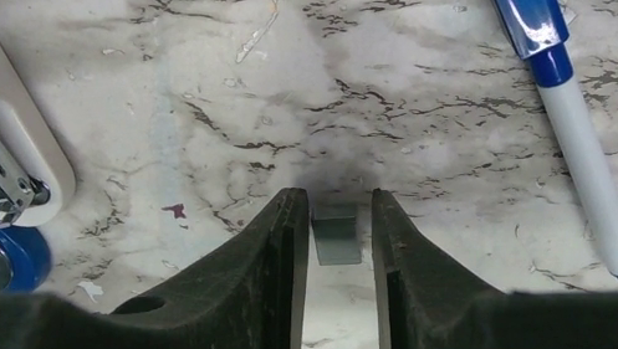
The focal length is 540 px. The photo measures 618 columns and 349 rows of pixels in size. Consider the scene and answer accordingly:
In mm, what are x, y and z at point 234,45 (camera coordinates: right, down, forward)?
(-18, -32, 133)

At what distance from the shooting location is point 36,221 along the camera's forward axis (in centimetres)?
16.0

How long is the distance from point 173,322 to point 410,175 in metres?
0.096

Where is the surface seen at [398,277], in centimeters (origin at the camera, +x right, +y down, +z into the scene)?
(1.4, 1.6, 8.6)

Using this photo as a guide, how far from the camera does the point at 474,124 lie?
0.451 ft

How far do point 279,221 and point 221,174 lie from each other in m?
0.044

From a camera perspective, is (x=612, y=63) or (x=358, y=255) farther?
(x=358, y=255)

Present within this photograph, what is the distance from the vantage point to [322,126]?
0.467ft

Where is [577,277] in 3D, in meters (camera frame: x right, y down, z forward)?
(0.083, 0.032, 0.162)

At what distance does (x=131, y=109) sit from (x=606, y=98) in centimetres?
12.3

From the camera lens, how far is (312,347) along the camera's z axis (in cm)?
19.0

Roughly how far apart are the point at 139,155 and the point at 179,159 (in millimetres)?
11

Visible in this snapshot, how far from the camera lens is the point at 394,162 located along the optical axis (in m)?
0.146

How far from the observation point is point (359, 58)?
131 mm

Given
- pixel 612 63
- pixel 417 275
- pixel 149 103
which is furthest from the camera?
pixel 149 103

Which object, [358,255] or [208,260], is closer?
[208,260]

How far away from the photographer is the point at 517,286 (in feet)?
0.544

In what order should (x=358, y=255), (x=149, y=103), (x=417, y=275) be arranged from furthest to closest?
(x=358, y=255), (x=149, y=103), (x=417, y=275)

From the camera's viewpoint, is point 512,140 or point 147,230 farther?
point 147,230

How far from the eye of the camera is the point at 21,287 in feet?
0.580

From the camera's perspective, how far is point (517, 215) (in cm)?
15.1

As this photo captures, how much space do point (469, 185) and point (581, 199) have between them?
0.098ft

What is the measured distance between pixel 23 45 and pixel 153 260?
0.240 feet
